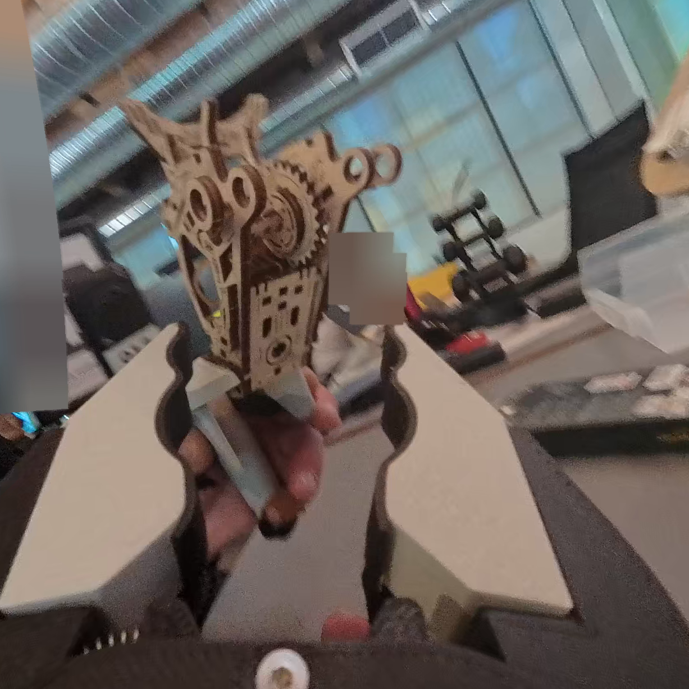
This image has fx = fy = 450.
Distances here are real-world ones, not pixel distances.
Input: How far is point (x=205, y=49) away from point (x=536, y=346)? No need to be exact. Don't use digits.
Output: three hundred twenty-nine centimetres
Input: How far is the dark flat box at (x=642, y=411) away from point (x=135, y=37)? No need to be exact. Don't use digits.
Output: three hundred twenty-six centimetres
Input: How far is point (x=583, y=397) away from point (x=9, y=678)? No need to be exact. Don't use digits.
Output: forty-one centimetres
Input: How far is point (x=644, y=459) away from point (x=617, y=54)? No need to be exact. Don't use digits.
Output: five hundred thirty-six centimetres
Input: Point (x=583, y=397) vs the dark flat box at (x=642, y=411), which is nearer the lens?
Output: the dark flat box at (x=642, y=411)
Input: Give me the range from the camera to point (x=536, y=346). No need to be exact. Don't use digits.
Output: seventy centimetres
Input: I need to know which is nearer the camera, point (x=205, y=49) or point (x=617, y=54).
Output: point (x=205, y=49)
Input: farther from camera: point (x=644, y=459) than point (x=9, y=678)?
Output: yes
